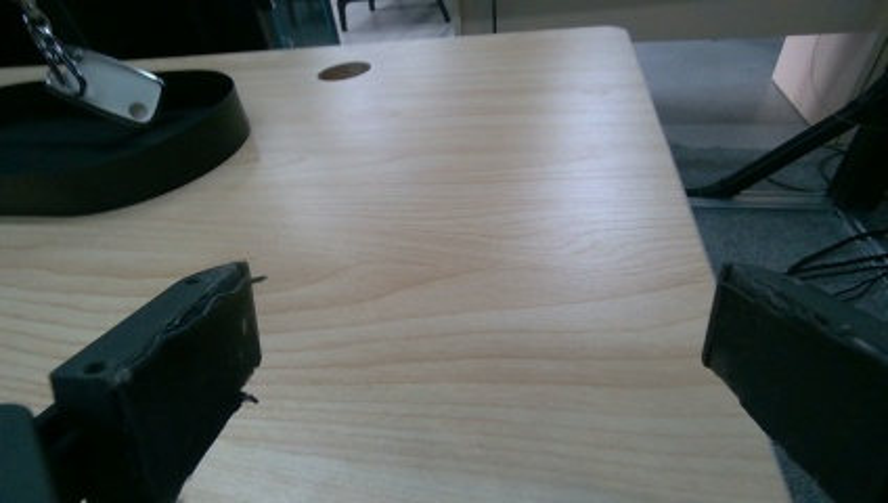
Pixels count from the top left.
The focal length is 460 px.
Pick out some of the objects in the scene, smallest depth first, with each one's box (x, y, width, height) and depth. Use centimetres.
- silver metal tag: [46, 46, 117, 80], 32.4 cm
- black tray: [0, 71, 249, 145], 33.3 cm

